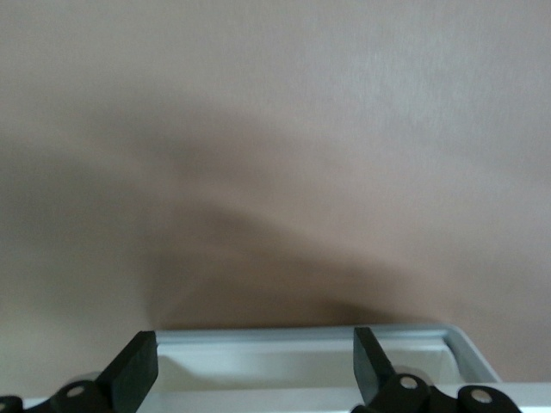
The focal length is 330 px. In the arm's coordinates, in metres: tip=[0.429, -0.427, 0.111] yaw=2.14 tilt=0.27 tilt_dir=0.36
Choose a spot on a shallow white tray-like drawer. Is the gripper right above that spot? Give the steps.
Shallow white tray-like drawer: pixel (301, 345)
Where the gripper would land: (273, 236)
Error right in the picture ≈ 0.022 m
Error up in the picture ≈ -0.089 m
Picture right, in the arm's axes = (cos(yaw), sin(yaw)) = (cos(2.14), sin(2.14)) = (-0.539, 0.842)
Picture up, in the arm's axes = (-sin(yaw), cos(yaw)) = (-0.842, -0.539)
Move = error right × picture right + error up × picture up = 0.022 × (-0.539, 0.842) + (-0.089) × (-0.842, -0.539) = (0.063, 0.066) m
Target = tip + move = (0.429, -0.427) + (0.063, 0.066) = (0.492, -0.361) m
Distance to move = √(0.063² + 0.066²) = 0.091 m
Lined up (within 0.02 m)? 0.091 ≥ 0.02, so no
